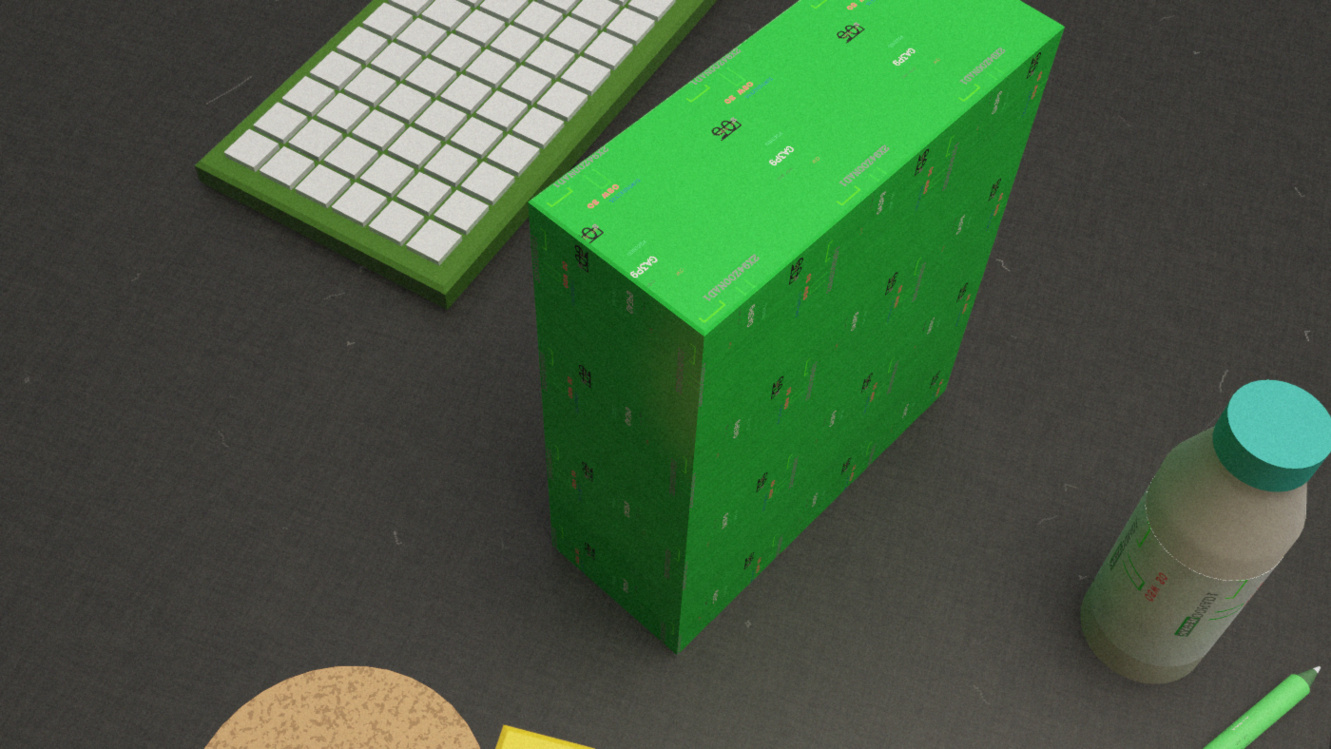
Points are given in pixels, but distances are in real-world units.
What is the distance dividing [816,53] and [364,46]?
30.7 centimetres

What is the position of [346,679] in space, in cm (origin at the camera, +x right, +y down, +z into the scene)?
(-10.9, 10.4, 50.4)

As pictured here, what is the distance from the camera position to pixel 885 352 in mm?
488

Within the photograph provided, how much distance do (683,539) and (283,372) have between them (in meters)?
0.210

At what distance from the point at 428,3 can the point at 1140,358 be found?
1.163 ft

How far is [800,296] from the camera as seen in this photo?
0.395m

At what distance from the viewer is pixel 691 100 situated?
1.333 feet

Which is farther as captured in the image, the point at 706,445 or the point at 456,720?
the point at 456,720

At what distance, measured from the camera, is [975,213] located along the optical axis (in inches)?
18.60

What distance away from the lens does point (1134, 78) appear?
27.13 inches

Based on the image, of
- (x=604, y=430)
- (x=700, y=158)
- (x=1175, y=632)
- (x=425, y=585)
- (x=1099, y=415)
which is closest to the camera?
(x=700, y=158)

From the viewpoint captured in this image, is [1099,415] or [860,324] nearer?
[860,324]

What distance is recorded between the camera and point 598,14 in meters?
0.679

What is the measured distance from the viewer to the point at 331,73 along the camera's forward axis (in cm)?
65.2

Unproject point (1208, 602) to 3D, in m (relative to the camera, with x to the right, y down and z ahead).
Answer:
(0.171, 0.071, 0.463)

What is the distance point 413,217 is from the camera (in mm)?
606

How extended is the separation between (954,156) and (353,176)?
11.46 inches
